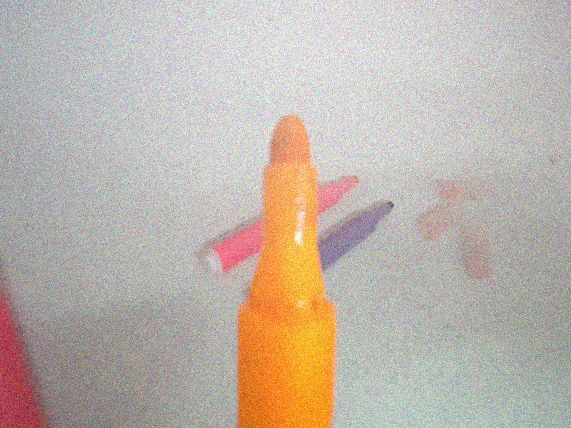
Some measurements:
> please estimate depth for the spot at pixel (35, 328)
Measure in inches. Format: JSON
{"value_in": 6.6}
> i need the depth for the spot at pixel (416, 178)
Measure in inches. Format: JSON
{"value_in": 11.2}
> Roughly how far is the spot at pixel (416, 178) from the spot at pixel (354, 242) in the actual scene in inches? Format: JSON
{"value_in": 3.5}
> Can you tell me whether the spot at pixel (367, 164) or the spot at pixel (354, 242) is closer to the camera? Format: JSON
{"value": "spot at pixel (354, 242)"}
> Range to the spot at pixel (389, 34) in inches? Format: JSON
{"value_in": 14.1}
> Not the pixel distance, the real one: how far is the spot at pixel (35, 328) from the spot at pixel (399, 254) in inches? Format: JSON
{"value_in": 8.5}
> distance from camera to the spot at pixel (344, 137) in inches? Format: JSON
{"value_in": 11.1}
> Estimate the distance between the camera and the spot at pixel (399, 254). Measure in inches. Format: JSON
{"value_in": 9.8}
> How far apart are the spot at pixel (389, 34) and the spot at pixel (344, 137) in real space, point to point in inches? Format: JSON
{"value_in": 5.6}
